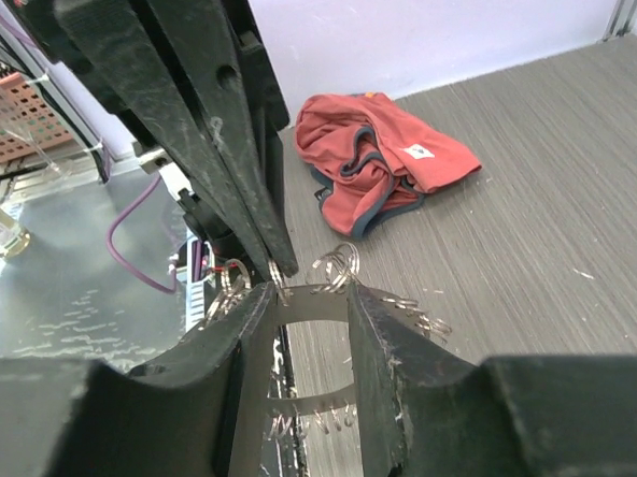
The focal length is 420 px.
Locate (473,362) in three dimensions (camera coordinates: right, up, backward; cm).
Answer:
(17.6, -14.0, -47.5)

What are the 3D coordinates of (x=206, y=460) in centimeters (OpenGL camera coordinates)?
(-1.7, -3.4, -6.3)

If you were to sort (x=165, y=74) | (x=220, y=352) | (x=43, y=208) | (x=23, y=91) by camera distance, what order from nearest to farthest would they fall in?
(x=220, y=352)
(x=165, y=74)
(x=23, y=91)
(x=43, y=208)

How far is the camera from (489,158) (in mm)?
647

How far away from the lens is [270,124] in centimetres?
20.8

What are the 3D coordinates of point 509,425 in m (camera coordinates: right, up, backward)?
(0.015, -0.014, -0.032)

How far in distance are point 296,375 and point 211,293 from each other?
17.6cm

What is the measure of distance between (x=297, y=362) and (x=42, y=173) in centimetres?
69.7

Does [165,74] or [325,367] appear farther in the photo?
[325,367]

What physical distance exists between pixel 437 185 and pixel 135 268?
18.46 inches

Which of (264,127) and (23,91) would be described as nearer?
(264,127)

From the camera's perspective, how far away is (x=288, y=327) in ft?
1.79

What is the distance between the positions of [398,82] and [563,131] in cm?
31.0

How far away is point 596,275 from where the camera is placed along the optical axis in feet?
1.66

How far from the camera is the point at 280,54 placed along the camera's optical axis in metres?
0.73

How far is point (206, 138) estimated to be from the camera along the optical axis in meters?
0.16

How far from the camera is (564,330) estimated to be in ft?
1.56

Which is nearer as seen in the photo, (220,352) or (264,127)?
(220,352)

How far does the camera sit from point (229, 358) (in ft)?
0.27

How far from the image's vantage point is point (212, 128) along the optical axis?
0.16m

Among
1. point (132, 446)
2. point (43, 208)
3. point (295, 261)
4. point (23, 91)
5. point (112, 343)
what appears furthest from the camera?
point (43, 208)

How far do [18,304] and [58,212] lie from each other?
7.55 inches

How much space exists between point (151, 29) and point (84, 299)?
0.60 metres
